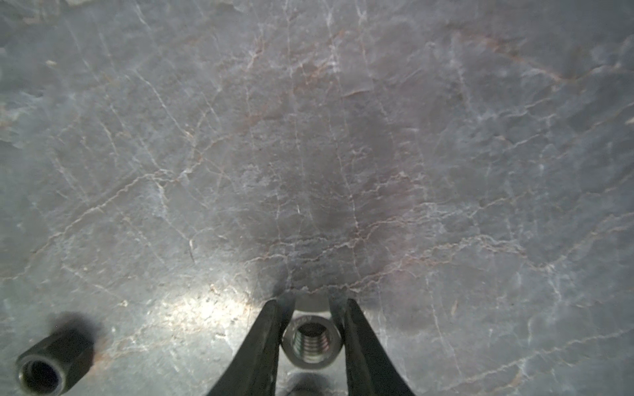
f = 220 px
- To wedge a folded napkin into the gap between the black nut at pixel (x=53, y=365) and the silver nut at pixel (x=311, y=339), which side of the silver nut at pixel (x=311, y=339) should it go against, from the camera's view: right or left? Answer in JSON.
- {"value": "left"}
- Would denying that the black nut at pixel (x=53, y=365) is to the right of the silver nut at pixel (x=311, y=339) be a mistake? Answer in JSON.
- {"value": "no"}
